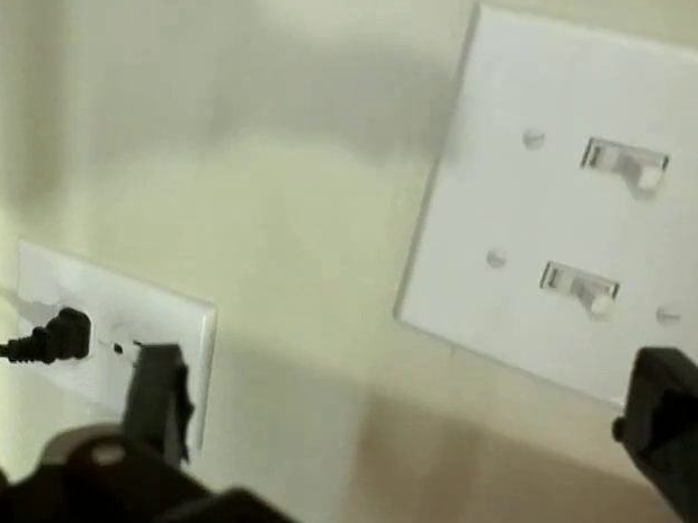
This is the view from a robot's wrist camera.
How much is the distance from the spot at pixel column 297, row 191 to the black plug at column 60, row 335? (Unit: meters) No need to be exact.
Roughly 0.15 metres.
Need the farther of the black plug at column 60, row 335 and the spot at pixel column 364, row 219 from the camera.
The black plug at column 60, row 335.
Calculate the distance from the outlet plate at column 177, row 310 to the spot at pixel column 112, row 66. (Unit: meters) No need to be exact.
Roughly 0.12 metres.
